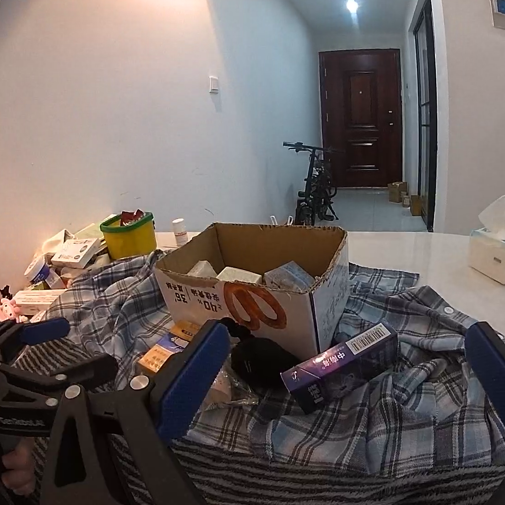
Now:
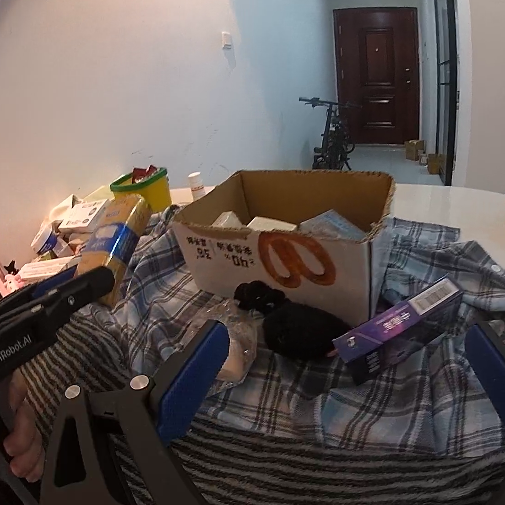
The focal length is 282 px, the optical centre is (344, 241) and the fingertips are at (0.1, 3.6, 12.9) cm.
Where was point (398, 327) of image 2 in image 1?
[334, 364]
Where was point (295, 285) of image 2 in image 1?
[255, 327]
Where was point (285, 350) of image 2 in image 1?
[249, 378]
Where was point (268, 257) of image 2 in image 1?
[232, 303]
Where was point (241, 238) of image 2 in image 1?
[211, 287]
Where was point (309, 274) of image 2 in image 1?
[265, 319]
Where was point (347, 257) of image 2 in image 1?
[293, 306]
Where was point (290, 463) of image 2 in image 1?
[242, 472]
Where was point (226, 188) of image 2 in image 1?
[203, 239]
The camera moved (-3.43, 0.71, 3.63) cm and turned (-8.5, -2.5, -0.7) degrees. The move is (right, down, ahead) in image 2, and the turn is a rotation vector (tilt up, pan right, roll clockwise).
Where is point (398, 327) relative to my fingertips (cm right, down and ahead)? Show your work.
Match in image 1: (334, 364)
Lens distortion: small
Without the rotation = (334, 364) rotated by (8.5, 2.5, 0.7) degrees = (345, 317)
Parallax in x = 345 − 398 = -53 px
Pixels from centre = 345 − 344 = 1 px
Depth = (focal length × move right − pixels from centre × move ahead) / parallax = (282 × (-3.43) − 1 × 3.63) / (-53) = (-967.26 − 3.63) / (-53) = -970.89 / (-53) = 18.3 cm
Right of the camera ≈ 3.7 cm
Down from the camera ≈ 5.8 cm
From the fingertips = (right, down, depth) − fingertips = (3.7, 5.8, 18.3) − (0.1, 3.6, 12.9) = (3.6, 2.2, 5.4) cm
Between the fingers? no
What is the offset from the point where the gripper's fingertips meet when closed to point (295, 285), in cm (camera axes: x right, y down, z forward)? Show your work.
Match in image 1: (255, 327)
Lens distortion: too large to triangulate
Depth ≈ 23.1 cm
Right of the camera = (x − centre x) × depth / focal length = (295 − 344) × 23.1 / 282 = -4.0 cm
Down from the camera = (y − centre y) × depth / focal length = (285 − 241) × 23.1 / 282 = 3.6 cm
From the fingertips = (right, down, depth) − fingertips = (-4.0, 3.6, 23.1) − (0.1, 3.6, 12.9) = (-4.1, 0.0, 10.2) cm
Between the fingers? no
